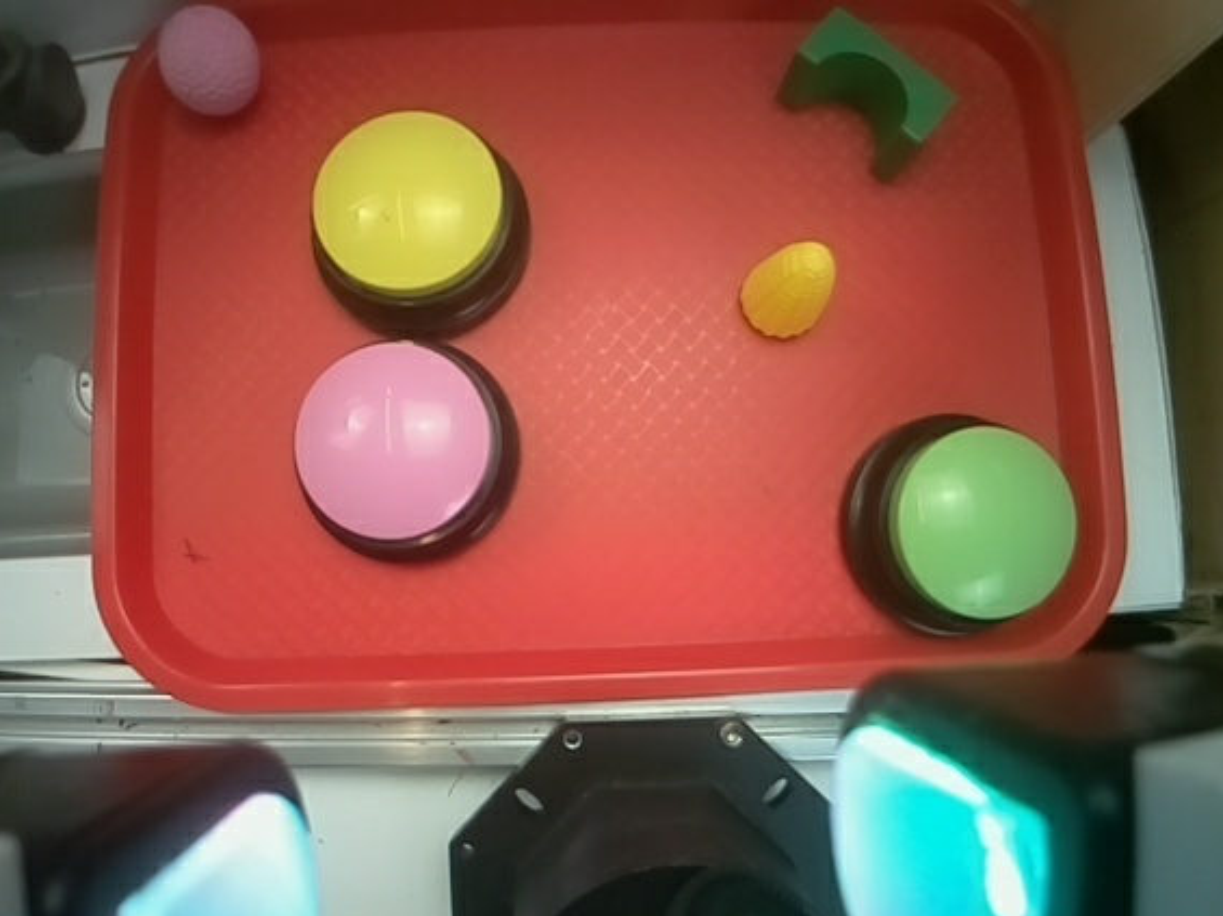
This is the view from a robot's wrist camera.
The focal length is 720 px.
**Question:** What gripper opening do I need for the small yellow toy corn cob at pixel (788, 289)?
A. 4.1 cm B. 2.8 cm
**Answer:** A

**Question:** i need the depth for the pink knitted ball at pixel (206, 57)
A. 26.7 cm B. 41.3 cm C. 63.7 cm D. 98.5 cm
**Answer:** A

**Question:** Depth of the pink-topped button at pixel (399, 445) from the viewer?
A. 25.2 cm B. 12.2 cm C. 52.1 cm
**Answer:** A

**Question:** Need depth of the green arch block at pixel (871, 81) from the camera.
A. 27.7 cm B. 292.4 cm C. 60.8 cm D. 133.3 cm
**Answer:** A

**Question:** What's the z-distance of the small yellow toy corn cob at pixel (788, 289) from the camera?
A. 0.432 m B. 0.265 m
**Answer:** B

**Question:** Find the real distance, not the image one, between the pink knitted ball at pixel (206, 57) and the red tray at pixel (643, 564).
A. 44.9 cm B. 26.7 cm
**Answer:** B

